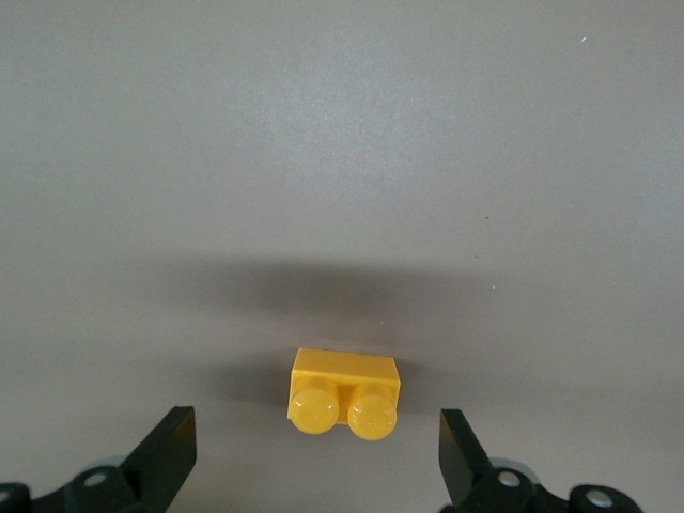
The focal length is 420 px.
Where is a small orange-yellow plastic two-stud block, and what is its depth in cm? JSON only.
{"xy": [338, 387], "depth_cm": 24.3}
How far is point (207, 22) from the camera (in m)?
0.24
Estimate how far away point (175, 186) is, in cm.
25.3
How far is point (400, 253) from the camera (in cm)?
26.3
